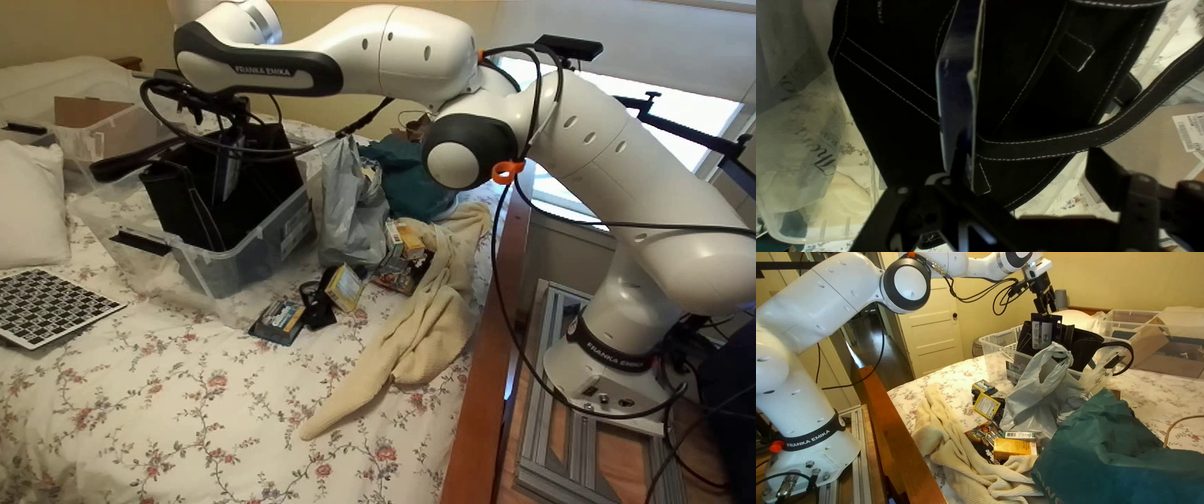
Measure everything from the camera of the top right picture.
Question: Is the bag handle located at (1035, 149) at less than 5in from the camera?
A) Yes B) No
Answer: B)

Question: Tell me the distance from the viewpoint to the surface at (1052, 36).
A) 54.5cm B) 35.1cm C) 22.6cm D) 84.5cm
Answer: C)

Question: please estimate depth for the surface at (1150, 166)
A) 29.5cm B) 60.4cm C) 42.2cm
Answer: B)

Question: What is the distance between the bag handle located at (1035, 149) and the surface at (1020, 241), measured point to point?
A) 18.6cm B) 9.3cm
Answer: A)

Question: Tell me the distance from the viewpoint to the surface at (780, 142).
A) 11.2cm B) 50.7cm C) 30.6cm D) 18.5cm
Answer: C)

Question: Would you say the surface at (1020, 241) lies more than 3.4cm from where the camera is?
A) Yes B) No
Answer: A)

